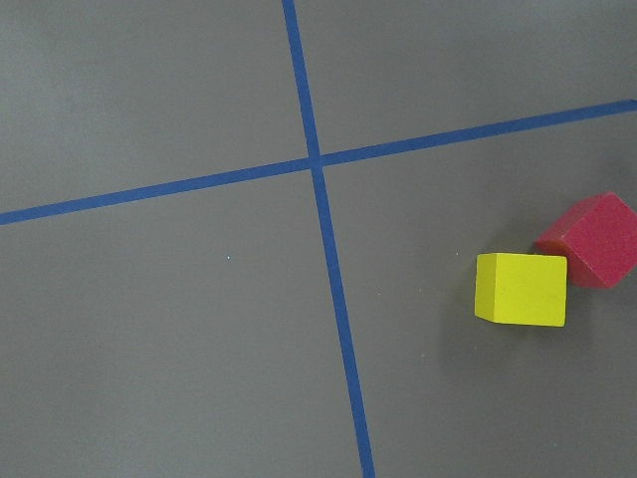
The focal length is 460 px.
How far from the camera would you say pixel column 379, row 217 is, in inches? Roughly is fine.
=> 15 in
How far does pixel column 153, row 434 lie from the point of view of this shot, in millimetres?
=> 386 mm
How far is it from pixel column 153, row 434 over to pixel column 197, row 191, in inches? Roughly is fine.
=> 8 in
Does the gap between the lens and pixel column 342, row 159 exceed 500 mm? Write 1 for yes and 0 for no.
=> 0
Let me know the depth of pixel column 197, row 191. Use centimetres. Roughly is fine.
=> 39 cm
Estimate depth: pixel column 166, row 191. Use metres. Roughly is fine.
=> 0.39 m
